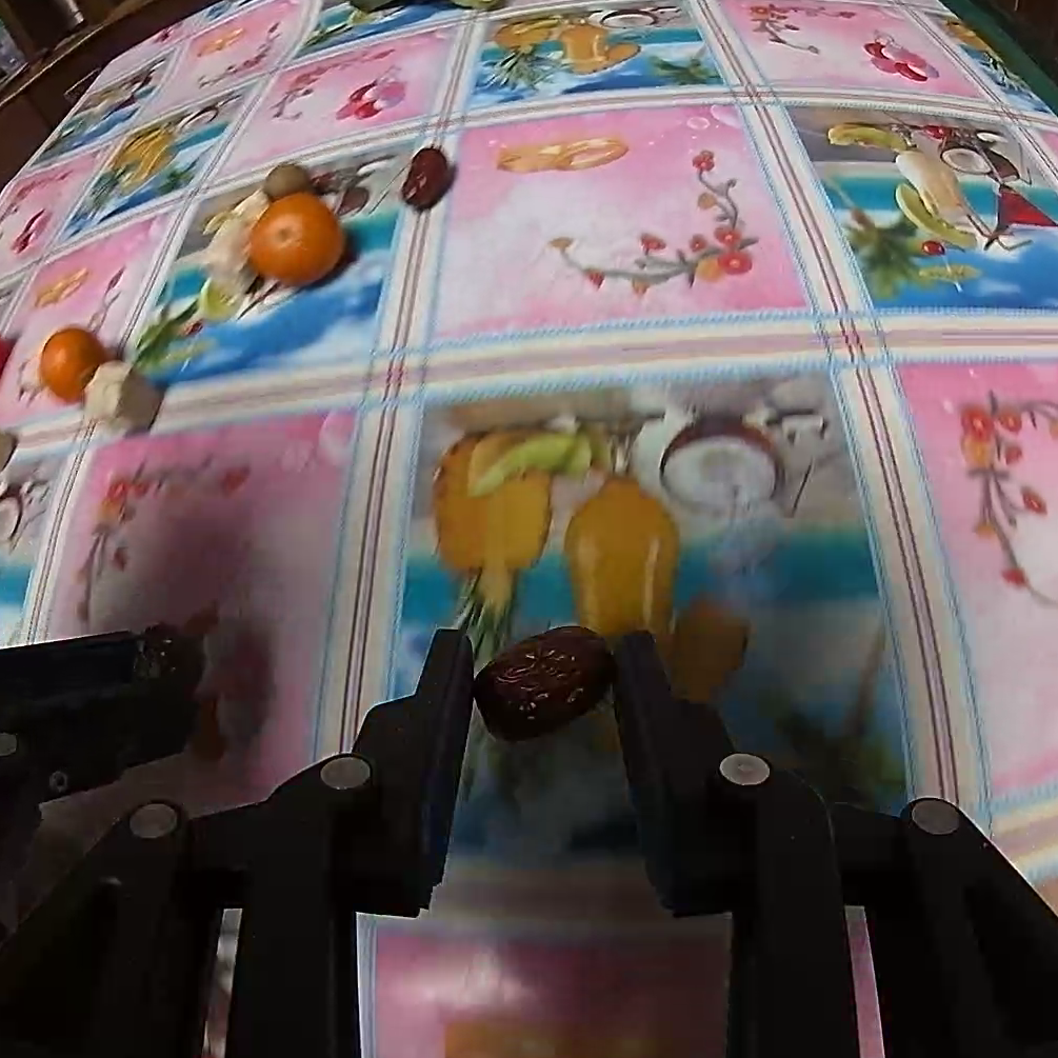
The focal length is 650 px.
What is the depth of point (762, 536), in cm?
15.8
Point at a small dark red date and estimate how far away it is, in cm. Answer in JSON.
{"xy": [553, 677], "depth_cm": 11.5}
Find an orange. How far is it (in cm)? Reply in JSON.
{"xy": [296, 244], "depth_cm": 21.2}
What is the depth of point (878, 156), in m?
0.219
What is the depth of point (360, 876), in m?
0.066
